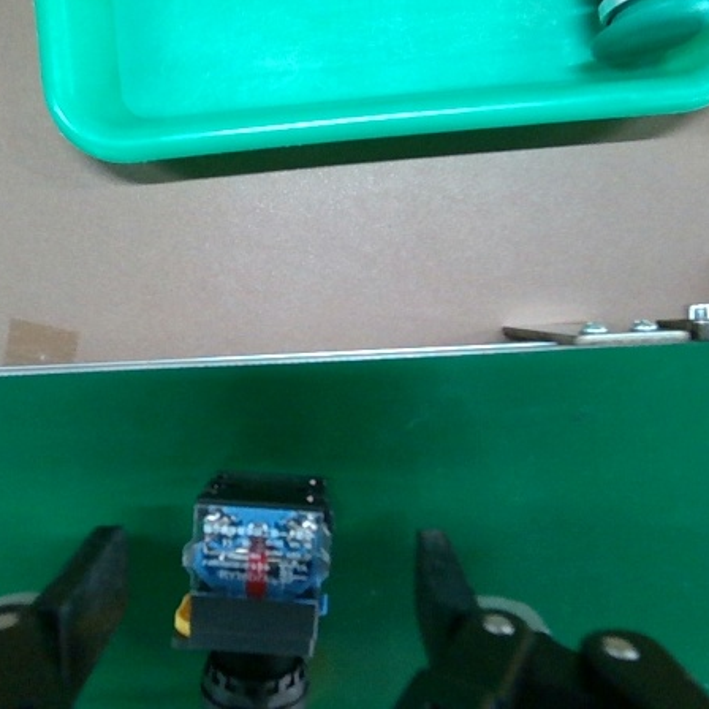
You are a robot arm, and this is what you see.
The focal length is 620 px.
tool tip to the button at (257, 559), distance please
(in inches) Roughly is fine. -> 1
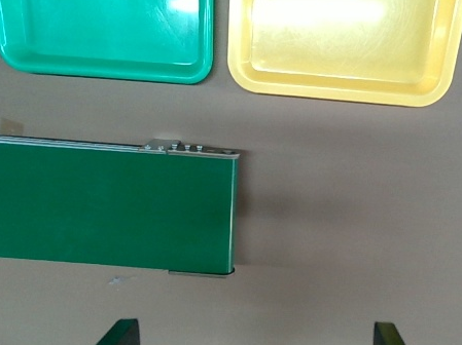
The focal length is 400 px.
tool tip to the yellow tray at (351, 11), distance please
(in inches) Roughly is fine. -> 16
